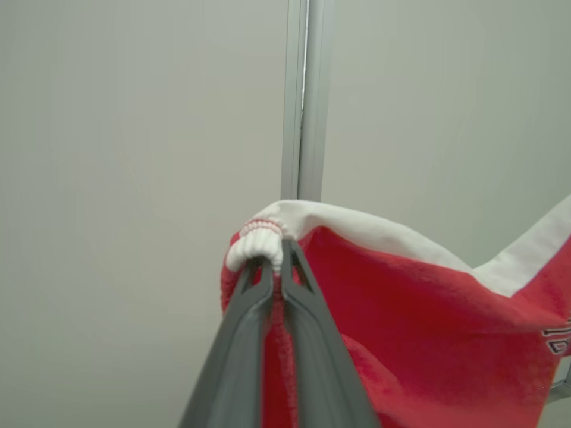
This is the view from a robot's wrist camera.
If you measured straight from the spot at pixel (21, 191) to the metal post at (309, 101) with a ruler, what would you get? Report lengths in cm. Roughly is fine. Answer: They're about 41 cm apart.
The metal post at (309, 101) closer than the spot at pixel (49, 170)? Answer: no
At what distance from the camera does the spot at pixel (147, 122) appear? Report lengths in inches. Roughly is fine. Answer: Maybe 15 in.
